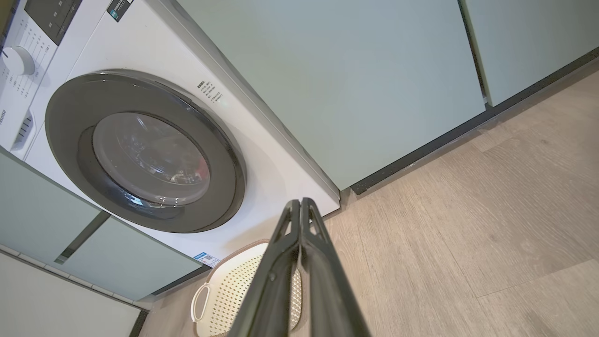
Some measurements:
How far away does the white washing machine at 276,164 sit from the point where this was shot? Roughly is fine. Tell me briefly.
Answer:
About 63 centimeters.
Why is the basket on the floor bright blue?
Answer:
It isn't blue; it's cream.
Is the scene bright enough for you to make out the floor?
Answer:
Yes, the scene is well lit and the floor is easy to see.
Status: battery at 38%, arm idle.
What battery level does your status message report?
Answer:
The status message reports a battery level of 38%.
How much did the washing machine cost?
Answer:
I can't tell its price from the photo.
